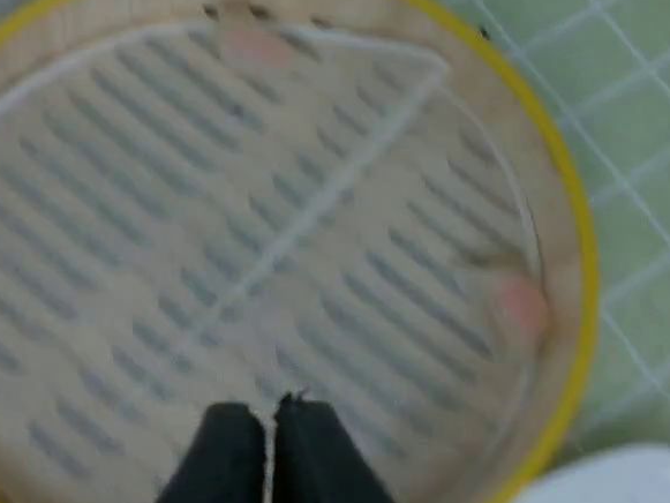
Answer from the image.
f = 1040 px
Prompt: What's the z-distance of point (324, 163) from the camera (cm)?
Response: Maybe 41.7 cm.

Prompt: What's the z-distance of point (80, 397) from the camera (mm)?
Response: It's about 369 mm away.

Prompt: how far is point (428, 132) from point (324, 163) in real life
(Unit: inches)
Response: Straight line: 1.8 in.

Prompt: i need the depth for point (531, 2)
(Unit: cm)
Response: Depth: 49.5 cm.

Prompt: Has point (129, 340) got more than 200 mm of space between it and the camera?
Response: Yes

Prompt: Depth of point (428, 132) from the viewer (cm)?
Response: I'd estimate 42.6 cm.

